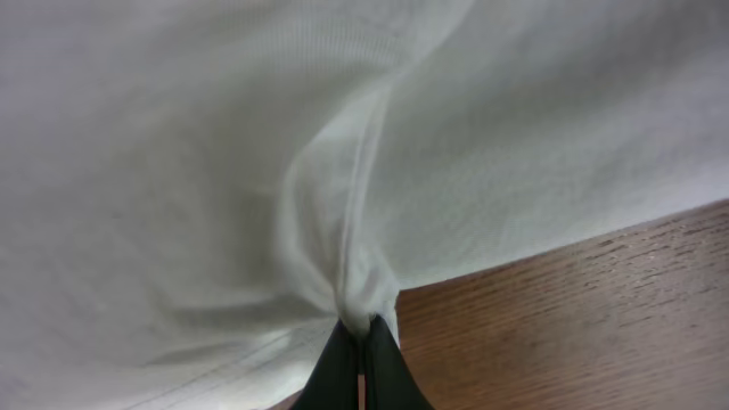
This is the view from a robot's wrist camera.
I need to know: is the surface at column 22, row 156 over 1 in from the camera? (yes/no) yes
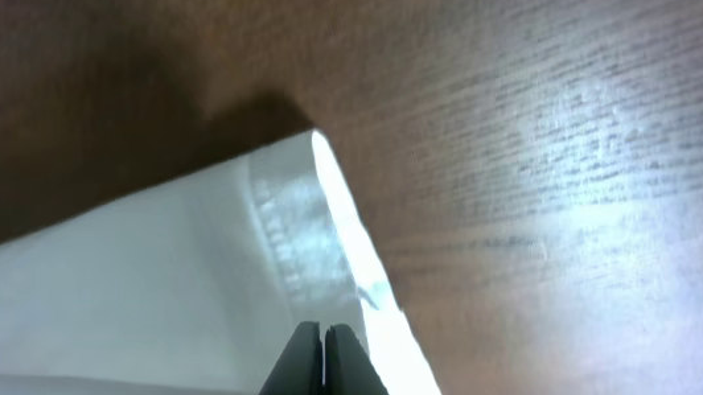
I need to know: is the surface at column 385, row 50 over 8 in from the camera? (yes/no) no
